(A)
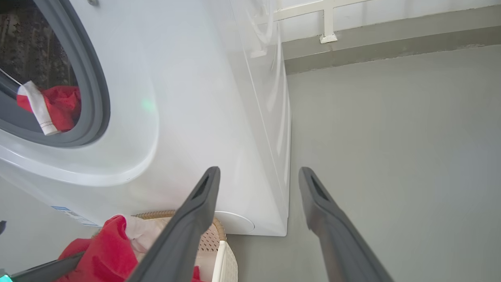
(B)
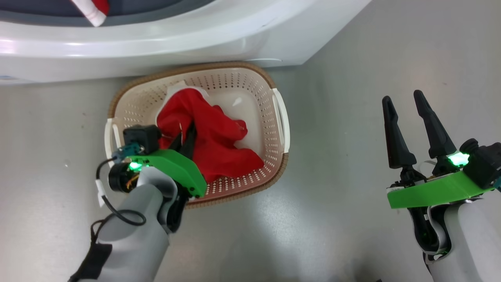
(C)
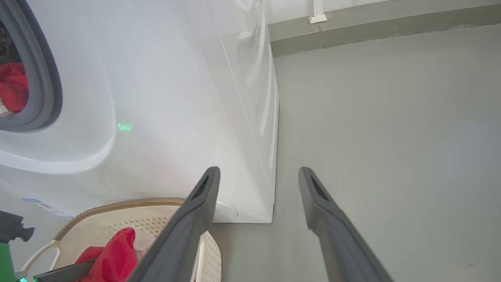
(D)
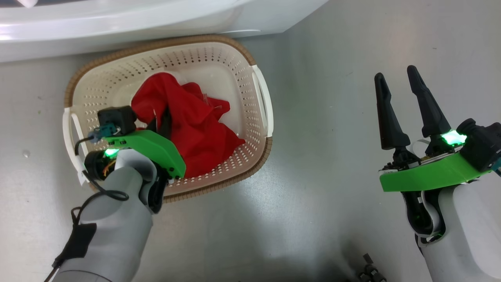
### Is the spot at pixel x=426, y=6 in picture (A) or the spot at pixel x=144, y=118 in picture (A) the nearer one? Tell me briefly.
That's the spot at pixel x=144, y=118 in picture (A).

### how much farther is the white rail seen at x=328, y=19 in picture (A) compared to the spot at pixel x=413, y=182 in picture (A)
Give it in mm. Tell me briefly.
It's 474 mm deeper.

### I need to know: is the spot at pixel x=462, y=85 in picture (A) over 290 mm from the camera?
yes

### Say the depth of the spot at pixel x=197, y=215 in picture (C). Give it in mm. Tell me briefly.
Roughly 74 mm from the viewpoint.

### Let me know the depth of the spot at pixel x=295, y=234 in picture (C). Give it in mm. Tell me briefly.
341 mm, roughly.

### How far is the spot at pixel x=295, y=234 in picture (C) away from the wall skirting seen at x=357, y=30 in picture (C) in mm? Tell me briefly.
My estimate is 803 mm.

